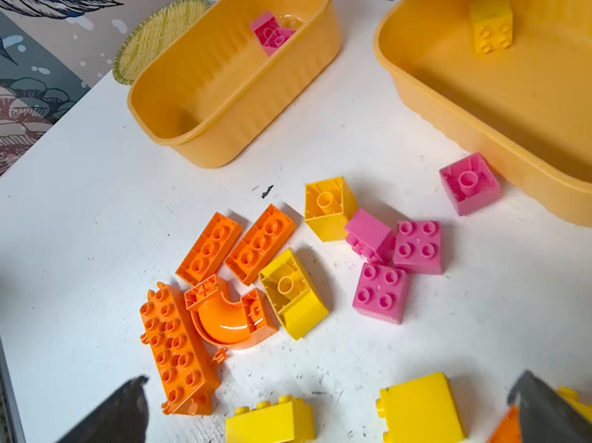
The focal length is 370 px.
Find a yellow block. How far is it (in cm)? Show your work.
Pixel: (278, 426)
Edge pixels: (226, 434), (312, 415)
Size in pixels = sqrt((312 - 226)^2 + (434 - 415)^2) = 88 px
Physical size: about 5.5 cm
Distance from the camera = focal length * physical size / size in pixels = 370 * 5.5 / 88 = 23.1 cm
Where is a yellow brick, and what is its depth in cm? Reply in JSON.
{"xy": [330, 195], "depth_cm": 29.3}
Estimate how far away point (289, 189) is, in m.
0.359
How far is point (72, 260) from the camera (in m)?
0.422
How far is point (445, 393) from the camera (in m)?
0.204
